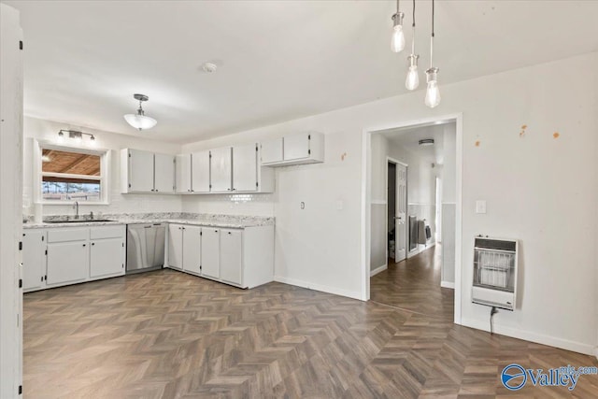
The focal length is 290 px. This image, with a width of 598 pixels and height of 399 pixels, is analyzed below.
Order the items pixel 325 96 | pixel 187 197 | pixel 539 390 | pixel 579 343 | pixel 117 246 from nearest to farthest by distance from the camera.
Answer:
pixel 539 390, pixel 579 343, pixel 325 96, pixel 117 246, pixel 187 197

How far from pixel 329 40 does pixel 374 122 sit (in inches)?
63.5

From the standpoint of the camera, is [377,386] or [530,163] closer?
[377,386]

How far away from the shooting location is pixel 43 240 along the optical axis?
163 inches

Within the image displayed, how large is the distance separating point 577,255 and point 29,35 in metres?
4.81

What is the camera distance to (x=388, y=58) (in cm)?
260

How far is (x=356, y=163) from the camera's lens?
388cm

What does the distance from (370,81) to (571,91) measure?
175cm

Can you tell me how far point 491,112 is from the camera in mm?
2934

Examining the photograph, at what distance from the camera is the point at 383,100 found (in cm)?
364

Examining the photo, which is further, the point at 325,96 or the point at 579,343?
the point at 325,96

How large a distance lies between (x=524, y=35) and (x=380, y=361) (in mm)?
2765

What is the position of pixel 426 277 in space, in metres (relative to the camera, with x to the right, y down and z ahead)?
(2.15, 1.32, 4.93)

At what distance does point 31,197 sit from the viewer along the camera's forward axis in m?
4.51

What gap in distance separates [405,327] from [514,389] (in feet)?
3.41

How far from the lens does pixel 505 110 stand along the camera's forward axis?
2863mm

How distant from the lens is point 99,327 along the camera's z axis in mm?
2947

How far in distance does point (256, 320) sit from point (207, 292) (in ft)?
4.15

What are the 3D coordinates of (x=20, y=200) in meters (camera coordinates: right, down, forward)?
(-1.43, 0.00, 1.51)

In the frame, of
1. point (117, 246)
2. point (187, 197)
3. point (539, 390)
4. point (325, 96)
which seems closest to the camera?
point (539, 390)

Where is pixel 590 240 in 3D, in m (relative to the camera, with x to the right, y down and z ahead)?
(2.48, 0.35, 2.50)

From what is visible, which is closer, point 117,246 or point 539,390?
point 539,390

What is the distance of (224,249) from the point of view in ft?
14.7
